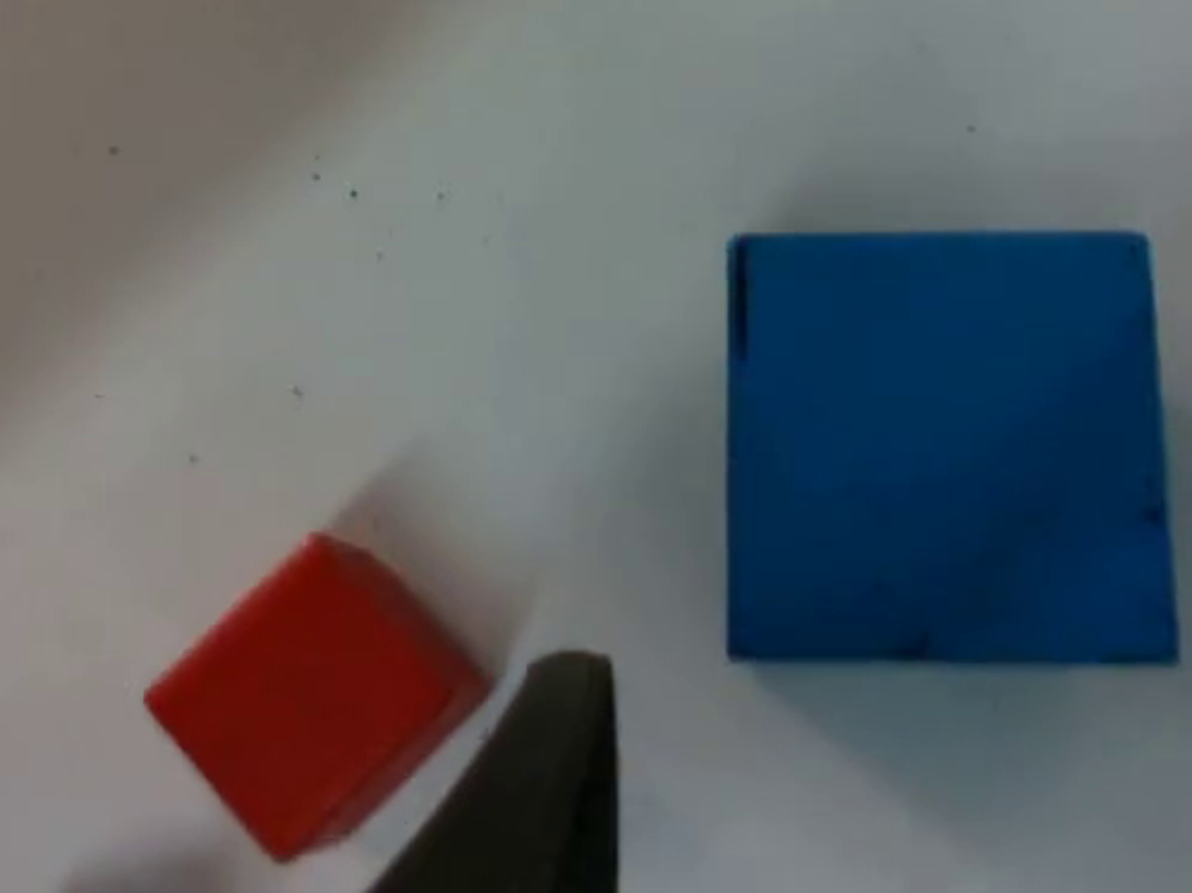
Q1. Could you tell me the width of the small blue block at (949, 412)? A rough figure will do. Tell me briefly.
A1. The real width of the small blue block at (949, 412) is roughly 5 cm.

